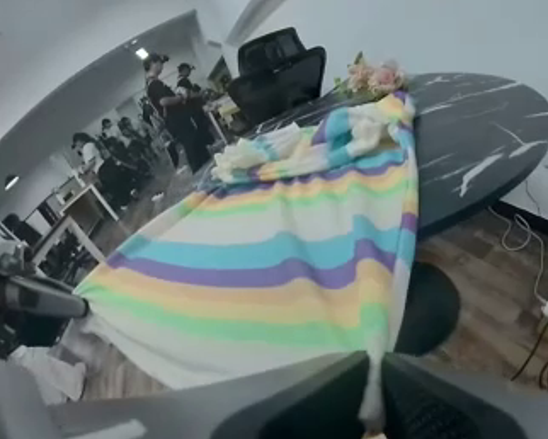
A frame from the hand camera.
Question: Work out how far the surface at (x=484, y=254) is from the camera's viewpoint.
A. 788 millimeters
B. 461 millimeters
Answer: A

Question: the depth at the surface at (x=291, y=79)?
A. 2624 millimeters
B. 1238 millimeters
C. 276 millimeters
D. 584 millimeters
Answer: B

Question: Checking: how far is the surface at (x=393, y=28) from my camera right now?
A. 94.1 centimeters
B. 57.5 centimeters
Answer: A

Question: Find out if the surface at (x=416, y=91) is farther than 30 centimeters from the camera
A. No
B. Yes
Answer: B

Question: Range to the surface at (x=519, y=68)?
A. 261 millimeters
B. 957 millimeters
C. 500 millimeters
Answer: C

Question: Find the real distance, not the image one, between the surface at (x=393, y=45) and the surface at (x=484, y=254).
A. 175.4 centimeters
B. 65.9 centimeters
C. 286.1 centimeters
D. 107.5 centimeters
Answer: D

